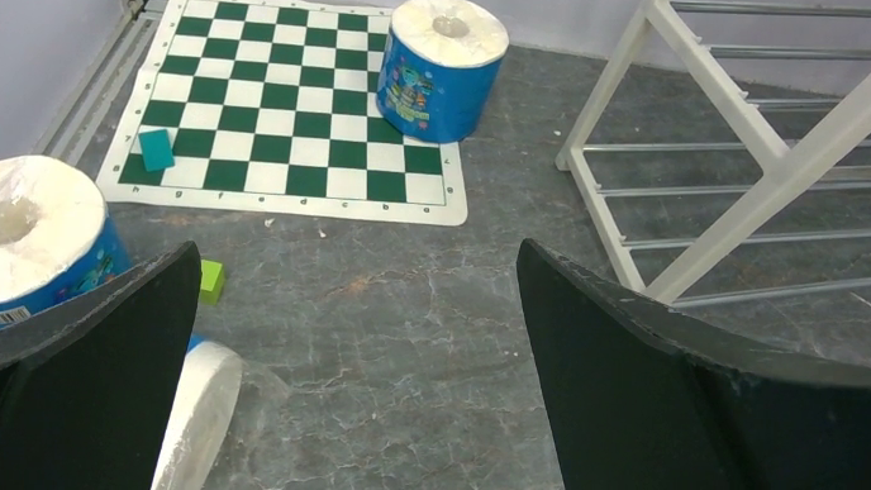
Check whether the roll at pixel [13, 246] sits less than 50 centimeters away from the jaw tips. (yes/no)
yes
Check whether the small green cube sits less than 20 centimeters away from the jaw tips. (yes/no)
no
